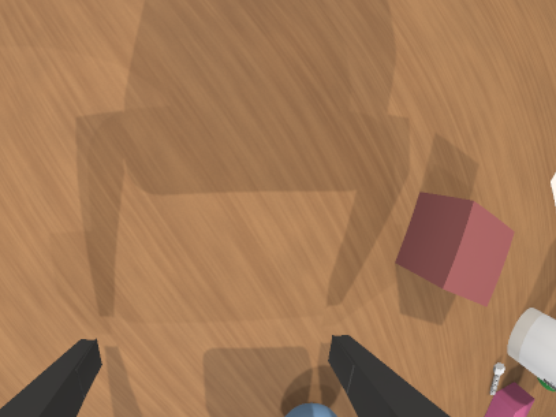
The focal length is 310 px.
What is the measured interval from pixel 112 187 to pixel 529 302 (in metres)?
0.310

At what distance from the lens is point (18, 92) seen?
10.4 cm

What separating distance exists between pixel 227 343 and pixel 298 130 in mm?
106

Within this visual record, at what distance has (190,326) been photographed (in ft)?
0.445

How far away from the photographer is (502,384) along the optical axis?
209 millimetres

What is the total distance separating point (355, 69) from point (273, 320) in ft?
0.423

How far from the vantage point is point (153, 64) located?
0.119 meters

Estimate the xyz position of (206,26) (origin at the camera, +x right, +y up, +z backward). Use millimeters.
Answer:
(-28, 83, -123)

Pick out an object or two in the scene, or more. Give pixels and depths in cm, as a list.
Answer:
- bolt (496,371): 19.3 cm
- bottle (540,354): 16.3 cm
- block (455,246): 12.0 cm

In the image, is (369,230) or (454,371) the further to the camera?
(454,371)

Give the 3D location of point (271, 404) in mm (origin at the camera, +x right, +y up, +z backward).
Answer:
(0, -109, -152)

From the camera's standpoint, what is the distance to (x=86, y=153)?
0.382ft

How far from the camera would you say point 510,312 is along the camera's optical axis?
0.632 ft

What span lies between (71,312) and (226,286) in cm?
7.9

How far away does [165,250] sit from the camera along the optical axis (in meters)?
0.129

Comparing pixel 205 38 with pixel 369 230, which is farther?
pixel 369 230

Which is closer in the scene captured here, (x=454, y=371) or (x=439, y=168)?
(x=439, y=168)

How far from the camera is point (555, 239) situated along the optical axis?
20.0cm
